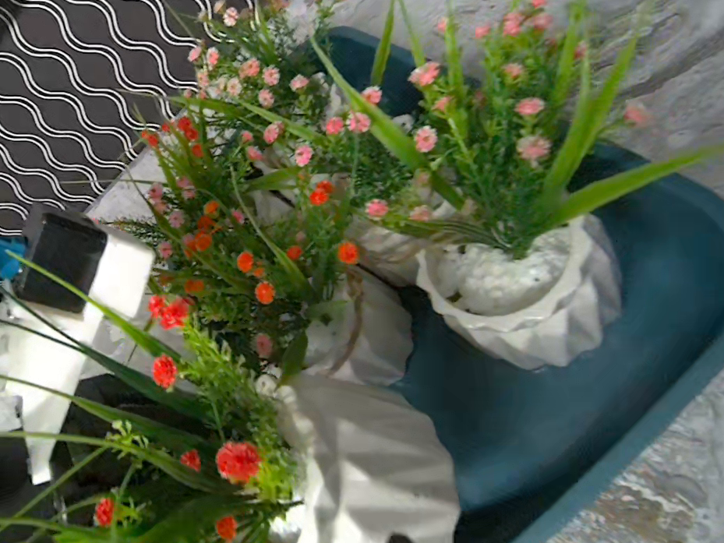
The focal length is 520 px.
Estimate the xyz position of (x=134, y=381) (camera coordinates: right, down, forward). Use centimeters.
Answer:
(-9.2, 4.2, 19.6)

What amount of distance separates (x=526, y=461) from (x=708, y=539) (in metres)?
0.08

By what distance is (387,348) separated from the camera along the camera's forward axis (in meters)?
0.37

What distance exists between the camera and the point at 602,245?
294 millimetres

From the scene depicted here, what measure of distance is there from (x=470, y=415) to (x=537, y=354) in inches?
2.81

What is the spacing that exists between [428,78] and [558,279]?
11.8 cm

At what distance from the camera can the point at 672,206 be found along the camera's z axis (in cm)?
29.3

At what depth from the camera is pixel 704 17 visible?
0.38 metres

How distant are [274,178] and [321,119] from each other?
4.1cm

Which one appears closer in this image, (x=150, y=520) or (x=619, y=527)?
(x=150, y=520)

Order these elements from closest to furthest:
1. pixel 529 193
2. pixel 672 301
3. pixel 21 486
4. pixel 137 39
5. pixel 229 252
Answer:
pixel 21 486 < pixel 529 193 < pixel 229 252 < pixel 672 301 < pixel 137 39

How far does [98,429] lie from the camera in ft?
0.65

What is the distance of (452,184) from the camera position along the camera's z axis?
0.29m

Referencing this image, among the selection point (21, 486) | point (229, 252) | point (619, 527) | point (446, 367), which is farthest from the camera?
point (446, 367)

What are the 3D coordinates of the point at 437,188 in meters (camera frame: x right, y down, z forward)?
(0.033, -0.039, 0.278)

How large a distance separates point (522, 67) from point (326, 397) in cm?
15.7

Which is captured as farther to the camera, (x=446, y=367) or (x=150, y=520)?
(x=446, y=367)

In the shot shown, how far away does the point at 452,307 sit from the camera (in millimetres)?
298

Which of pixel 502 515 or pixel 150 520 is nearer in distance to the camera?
pixel 150 520

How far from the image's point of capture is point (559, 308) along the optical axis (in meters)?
0.28

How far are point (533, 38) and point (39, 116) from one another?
602 millimetres

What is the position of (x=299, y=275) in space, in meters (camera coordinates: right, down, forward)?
(-0.036, 0.002, 0.282)

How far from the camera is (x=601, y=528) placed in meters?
0.32
